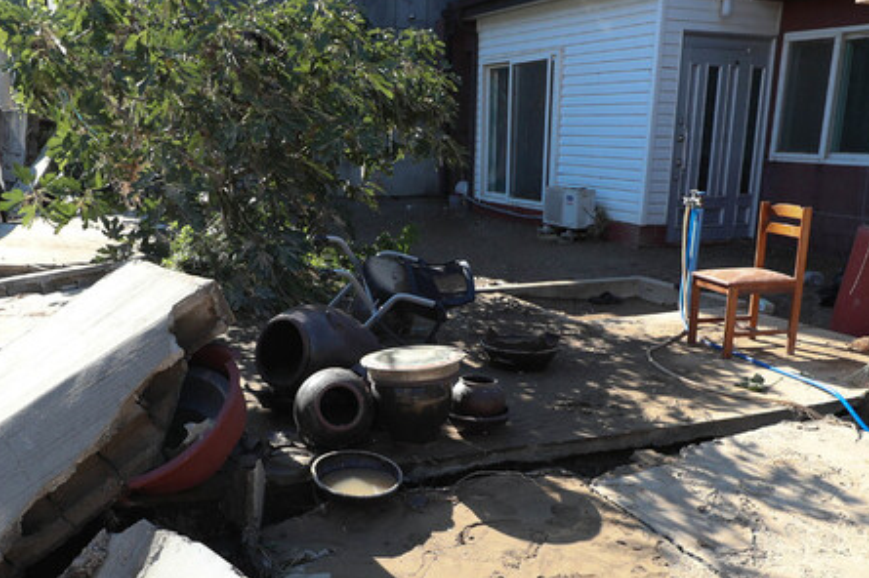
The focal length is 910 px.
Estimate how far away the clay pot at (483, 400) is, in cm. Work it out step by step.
Edge pixels: (450, 404), (508, 405)
True size ~ 30.9 cm
Apparent size = sqrt((508 - 450)**2 + (405 - 404)**2) = 58 px
Distance from the camera = focal length * true size / apparent size = 910 * 30.9 / 58 = 484.8 cm
